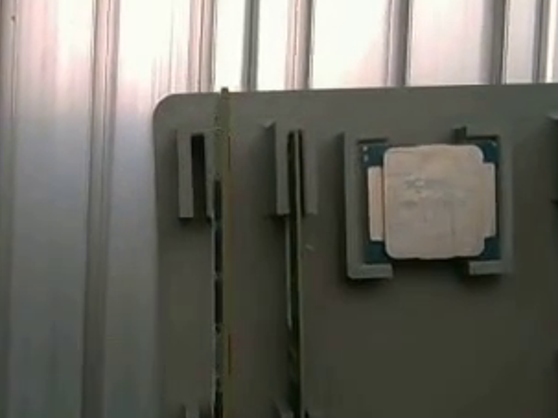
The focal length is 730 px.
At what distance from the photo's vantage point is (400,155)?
0.943 feet

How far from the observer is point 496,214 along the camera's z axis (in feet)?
0.971

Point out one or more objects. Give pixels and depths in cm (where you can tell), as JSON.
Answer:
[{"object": "silver processor", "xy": [437, 197], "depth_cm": 29.0}, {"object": "grey holder", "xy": [389, 380], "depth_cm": 29.9}, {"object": "ram", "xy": [221, 278]}]

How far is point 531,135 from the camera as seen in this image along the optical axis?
0.310 meters

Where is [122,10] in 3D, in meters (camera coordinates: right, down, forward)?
(-0.064, -0.081, 0.294)

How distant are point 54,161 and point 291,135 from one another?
0.320 feet

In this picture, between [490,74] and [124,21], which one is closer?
[124,21]

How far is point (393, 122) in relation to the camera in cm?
30.1

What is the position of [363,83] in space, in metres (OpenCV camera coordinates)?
(0.033, -0.051, 0.307)

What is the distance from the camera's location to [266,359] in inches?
11.45

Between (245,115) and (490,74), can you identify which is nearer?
(245,115)

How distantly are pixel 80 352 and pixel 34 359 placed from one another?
19 mm

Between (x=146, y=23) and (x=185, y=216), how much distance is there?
0.275ft

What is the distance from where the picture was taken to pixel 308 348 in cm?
29.4

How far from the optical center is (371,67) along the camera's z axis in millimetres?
308

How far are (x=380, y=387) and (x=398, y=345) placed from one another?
0.061 ft

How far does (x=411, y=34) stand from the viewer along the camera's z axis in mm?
310
